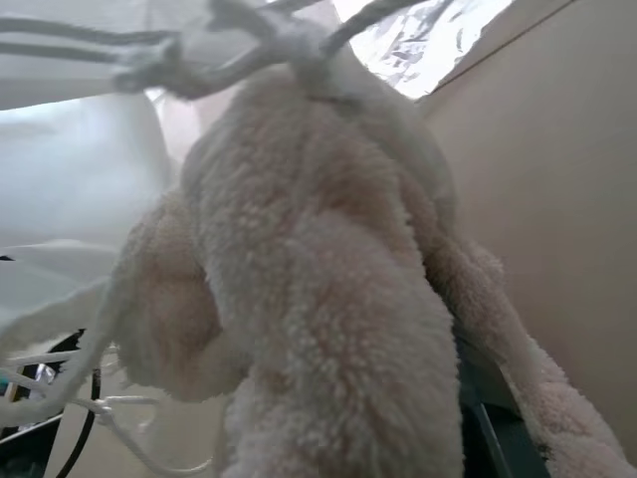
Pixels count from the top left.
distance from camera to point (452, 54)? 17.2 centimetres
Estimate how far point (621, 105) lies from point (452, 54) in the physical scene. 7.6 centimetres
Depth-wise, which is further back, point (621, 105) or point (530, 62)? Point (530, 62)
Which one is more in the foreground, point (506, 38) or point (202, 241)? Point (202, 241)
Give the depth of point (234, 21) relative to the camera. 7.4 centimetres
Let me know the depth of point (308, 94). 6.1 centimetres
